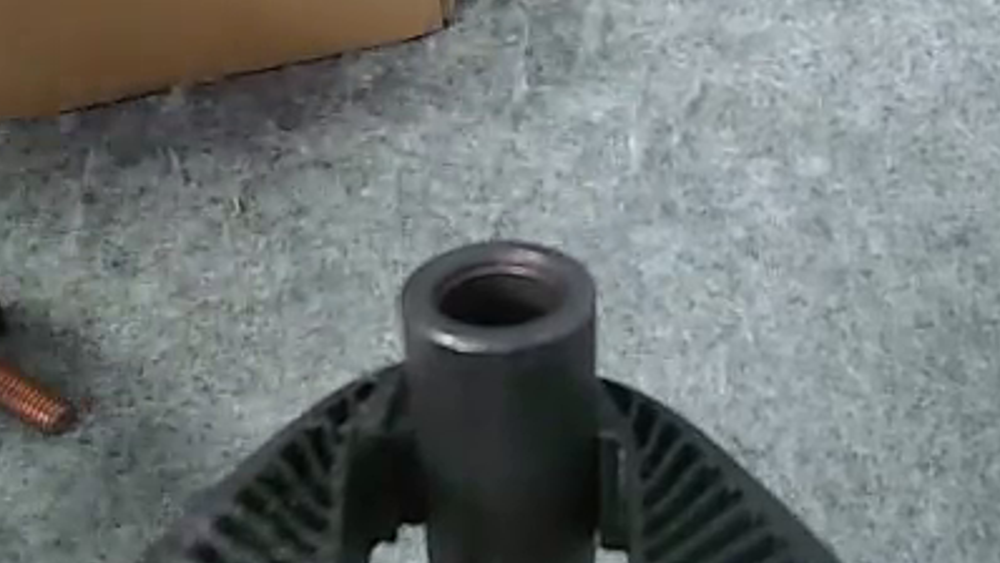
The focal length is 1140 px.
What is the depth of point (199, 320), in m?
0.278
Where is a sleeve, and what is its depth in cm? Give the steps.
Pixel: (501, 353)
Edge pixels: (413, 437), (604, 421)
Apparent span = √((604 - 413)² + (437 - 421)²) = 192 px
Physical span ≈ 2.0 cm
Distance = focal length × physical span / apparent span = 1140 × 2.0 / 192 = 11.9 cm
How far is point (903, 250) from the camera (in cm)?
26.9
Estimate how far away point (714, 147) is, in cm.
28.3
